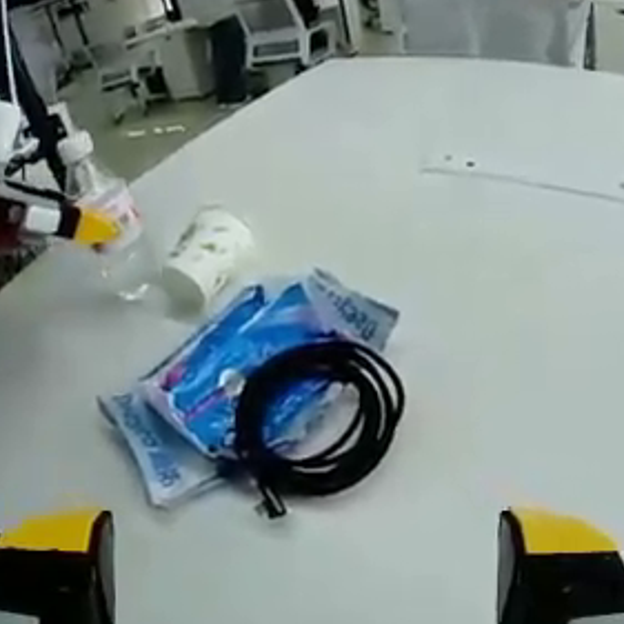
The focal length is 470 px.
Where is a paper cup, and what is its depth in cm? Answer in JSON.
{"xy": [209, 254], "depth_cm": 41.2}
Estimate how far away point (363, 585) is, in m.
0.221
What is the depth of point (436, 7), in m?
1.020
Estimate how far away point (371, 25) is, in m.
5.021
